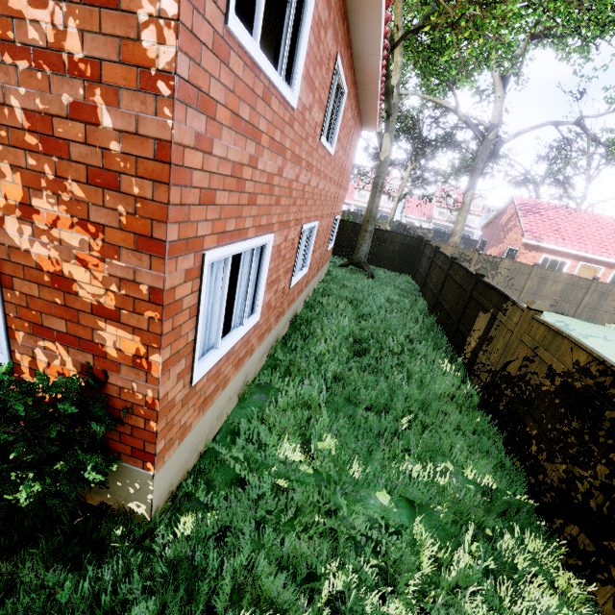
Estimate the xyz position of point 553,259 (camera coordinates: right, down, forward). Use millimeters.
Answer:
(18751, -3633, 23484)

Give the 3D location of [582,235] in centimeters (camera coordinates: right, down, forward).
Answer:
(2110, -549, 2356)

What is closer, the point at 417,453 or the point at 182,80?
the point at 182,80

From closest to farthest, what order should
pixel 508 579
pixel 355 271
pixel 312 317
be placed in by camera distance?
pixel 508 579
pixel 312 317
pixel 355 271

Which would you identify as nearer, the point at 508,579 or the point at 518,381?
the point at 508,579

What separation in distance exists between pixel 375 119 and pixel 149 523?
12992 mm

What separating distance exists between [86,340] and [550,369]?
6259 mm

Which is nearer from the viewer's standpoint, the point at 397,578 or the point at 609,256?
the point at 397,578

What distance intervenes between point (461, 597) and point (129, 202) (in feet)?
15.5

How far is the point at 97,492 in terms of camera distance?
10.5ft

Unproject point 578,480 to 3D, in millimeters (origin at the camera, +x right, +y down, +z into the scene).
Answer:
(3433, 2201, 3902)

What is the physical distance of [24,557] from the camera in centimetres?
276

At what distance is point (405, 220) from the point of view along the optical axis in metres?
58.7

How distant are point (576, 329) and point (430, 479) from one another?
16794mm

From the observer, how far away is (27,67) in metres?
1.98

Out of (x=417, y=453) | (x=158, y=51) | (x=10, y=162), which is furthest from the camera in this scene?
(x=417, y=453)

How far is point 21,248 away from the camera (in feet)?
7.97

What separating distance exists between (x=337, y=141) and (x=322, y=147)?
77.8 inches

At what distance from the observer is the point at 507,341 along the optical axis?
20.9 feet

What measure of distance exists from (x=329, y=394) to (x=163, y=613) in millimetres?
3641

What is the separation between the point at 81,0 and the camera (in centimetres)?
179

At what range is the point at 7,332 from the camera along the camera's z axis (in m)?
2.74

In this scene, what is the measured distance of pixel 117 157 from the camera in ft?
6.69
